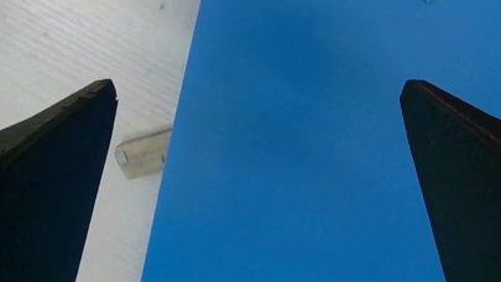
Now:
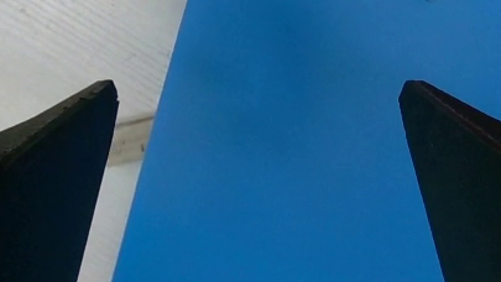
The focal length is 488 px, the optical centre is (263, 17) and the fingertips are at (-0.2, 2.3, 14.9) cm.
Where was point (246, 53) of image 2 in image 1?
[256, 63]
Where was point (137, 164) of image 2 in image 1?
[158, 175]
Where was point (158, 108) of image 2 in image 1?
[175, 119]
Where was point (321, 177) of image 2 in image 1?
[333, 182]
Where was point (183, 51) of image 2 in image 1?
[196, 63]
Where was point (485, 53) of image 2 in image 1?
[487, 51]
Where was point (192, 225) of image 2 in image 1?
[212, 232]
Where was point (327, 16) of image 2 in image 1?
[331, 24]
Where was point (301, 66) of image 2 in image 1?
[308, 73]
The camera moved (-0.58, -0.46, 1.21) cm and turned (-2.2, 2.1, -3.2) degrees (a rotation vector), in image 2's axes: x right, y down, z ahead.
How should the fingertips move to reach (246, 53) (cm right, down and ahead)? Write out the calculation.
Same point in image 1: (256, 63)
Lens distortion: small
With the camera's turn undone = (256, 63) rotated by (2.2, -2.1, 3.2) degrees = (236, 43)
Shift in x = 236 - 246 = -10 px
Pixels from centre = 236 - 263 = -27 px
Depth = (focal length · move right - pixels from centre · move ahead) / shift = (488 · (-0.58) - (-27) · 1.21) / (-10) = (-283.04 - (-32.67)) / (-10) = -250.37 / (-10) = 25.0 cm
Right of the camera = (x - centre x) · depth / focal length = (246 - 263) · 25.0 / 488 = -0.9 cm
Down from the camera = (y - centre y) · depth / focal length = (53 - 17) · 25.0 / 488 = 1.8 cm
From the fingertips = (right, down, depth) - fingertips = (-0.9, 1.8, 25.0) - (-0.2, 2.3, 14.9) = (-0.7, -0.5, 10.1) cm
If I closed now, would that point be between the fingertips? no
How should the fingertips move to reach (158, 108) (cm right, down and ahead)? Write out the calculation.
Same point in image 1: (175, 119)
Lens distortion: small
With the camera's turn undone = (175, 119) rotated by (2.2, -2.1, 3.2) degrees = (152, 95)
Shift in y = 95 - 108 = -13 px
Pixels from centre = 95 - 17 = 78 px
Depth = (focal length · move down - pixels from centre · move ahead) / shift = (488 · (-0.46) - 78 · 1.21) / (-13) = (-224.48 - 94.38) / (-13) = -318.86 / (-13) = 24.5 cm
Right of the camera = (x - centre x) · depth / focal length = (158 - 263) · 24.5 / 488 = -5.3 cm
Down from the camera = (y - centre y) · depth / focal length = (108 - 17) · 24.5 / 488 = 4.6 cm
From the fingertips = (right, down, depth) - fingertips = (-5.3, 4.6, 24.5) - (-0.2, 2.3, 14.9) = (-5.1, 2.3, 9.6) cm
If I closed now, would that point be between the fingertips? no
